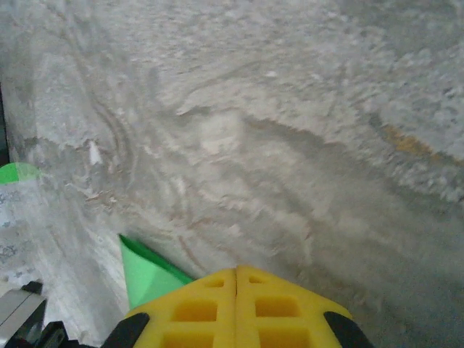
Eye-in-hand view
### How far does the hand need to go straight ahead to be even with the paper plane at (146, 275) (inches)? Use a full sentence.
The paper plane at (146, 275) lies ahead of the gripper tips, along the gripper axis, by 2.0 inches.

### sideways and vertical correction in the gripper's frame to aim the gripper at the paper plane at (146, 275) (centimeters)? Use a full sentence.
Aligning the claw with the paper plane at (146, 275) in the tool frame takes 5.0 centimeters left and 4.9 centimeters down.

